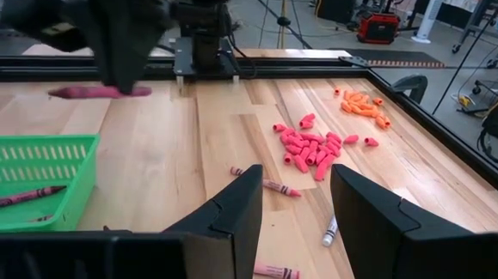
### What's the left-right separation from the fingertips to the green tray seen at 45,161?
25.2 centimetres left

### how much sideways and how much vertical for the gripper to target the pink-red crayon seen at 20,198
26.6 centimetres left, then 11.0 centimetres down

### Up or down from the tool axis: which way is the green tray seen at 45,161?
down

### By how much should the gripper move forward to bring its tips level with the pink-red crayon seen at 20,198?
13.7 centimetres

